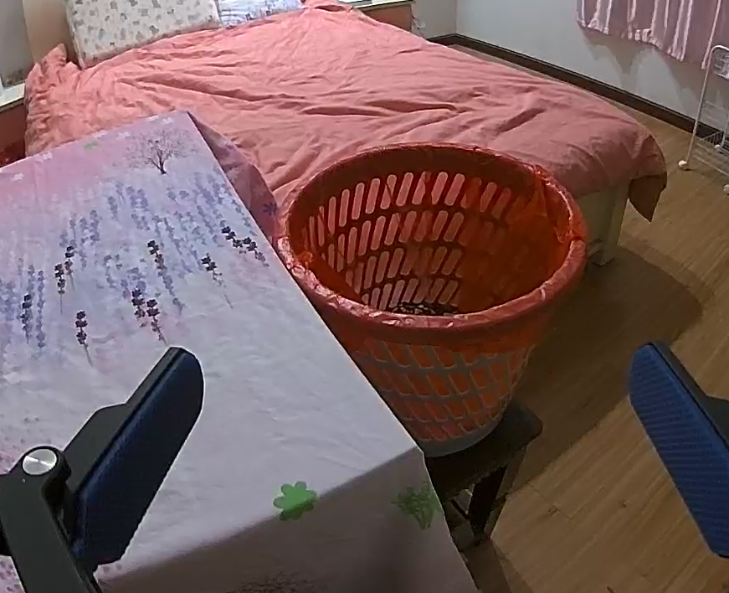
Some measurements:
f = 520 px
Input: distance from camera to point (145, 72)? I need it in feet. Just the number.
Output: 5.3
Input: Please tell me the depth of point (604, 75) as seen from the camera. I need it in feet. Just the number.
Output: 7.6
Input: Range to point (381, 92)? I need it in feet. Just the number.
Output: 4.3
